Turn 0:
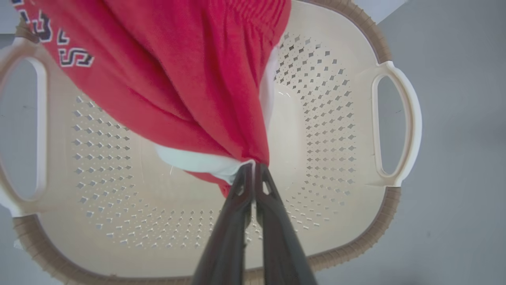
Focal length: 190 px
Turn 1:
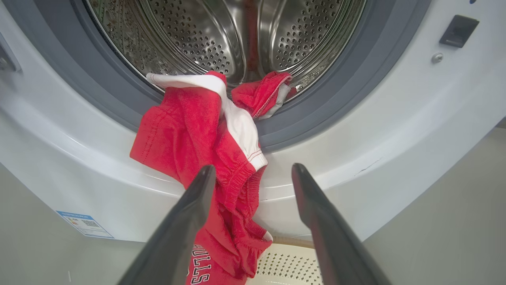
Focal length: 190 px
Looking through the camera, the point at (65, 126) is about 22.1 cm away.
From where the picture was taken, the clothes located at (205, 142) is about 19.4 cm away.
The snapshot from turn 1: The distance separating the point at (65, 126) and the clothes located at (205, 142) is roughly 18.0 cm.
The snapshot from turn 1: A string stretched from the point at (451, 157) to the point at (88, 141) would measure 43.8 cm.
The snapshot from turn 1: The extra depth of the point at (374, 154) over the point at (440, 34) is 8.0 cm.
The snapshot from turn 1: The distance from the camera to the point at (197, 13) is 44.6 cm.
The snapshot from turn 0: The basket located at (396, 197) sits 15.5 cm from the camera.
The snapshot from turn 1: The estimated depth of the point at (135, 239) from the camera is 42.8 cm.
